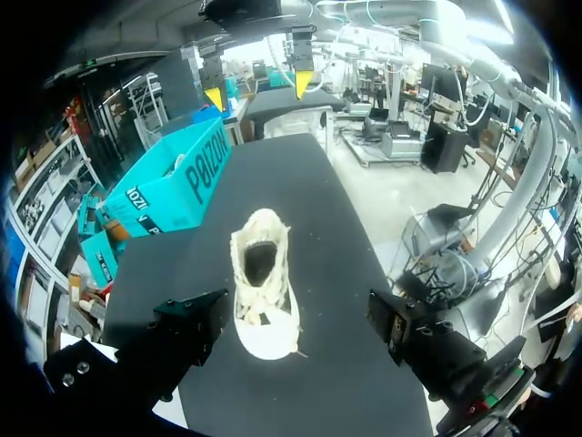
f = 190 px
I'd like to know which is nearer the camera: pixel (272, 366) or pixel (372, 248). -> pixel (272, 366)
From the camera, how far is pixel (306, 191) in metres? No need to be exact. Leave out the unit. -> 0.51
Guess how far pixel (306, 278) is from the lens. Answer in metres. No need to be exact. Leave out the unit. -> 0.34
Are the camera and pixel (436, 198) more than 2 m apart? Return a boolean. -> False
